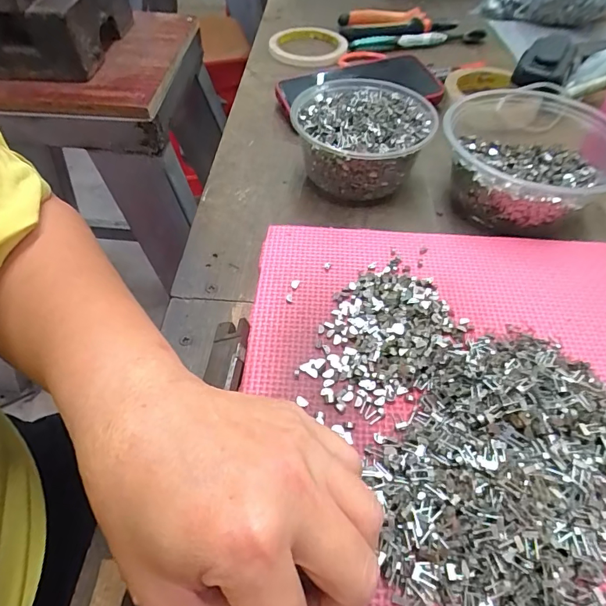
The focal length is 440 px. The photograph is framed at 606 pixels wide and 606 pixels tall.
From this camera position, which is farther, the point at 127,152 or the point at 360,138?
the point at 127,152

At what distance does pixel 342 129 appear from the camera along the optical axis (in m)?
0.330

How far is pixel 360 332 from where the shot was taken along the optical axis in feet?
0.880

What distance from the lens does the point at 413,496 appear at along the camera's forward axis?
20.4 cm

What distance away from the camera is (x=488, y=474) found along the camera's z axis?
7.88 inches

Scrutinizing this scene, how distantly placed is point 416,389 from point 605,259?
187 mm

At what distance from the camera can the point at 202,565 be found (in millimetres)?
133

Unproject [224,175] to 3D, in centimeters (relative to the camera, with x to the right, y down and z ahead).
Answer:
(-7.0, -11.4, 39.4)

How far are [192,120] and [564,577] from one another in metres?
0.876

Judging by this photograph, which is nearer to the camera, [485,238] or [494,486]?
[494,486]

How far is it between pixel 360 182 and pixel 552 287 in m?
0.156

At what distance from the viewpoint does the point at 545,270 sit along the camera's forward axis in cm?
30.8

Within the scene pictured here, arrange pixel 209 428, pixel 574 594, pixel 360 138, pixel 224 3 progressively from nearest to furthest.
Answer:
1. pixel 209 428
2. pixel 574 594
3. pixel 360 138
4. pixel 224 3

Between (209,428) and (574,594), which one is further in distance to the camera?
(574,594)

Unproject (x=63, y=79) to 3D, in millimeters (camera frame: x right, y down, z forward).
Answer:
(-306, -286, 563)

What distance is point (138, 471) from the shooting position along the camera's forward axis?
14.9 centimetres

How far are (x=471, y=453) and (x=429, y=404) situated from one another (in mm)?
37

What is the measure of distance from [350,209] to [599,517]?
259mm

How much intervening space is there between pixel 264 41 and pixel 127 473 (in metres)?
0.561

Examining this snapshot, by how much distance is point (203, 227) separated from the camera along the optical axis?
358 mm

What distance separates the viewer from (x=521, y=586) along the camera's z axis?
0.183 metres

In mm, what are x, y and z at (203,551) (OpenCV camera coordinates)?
(-30, 75, 133)

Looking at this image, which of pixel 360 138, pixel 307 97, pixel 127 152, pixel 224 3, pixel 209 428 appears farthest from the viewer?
pixel 224 3
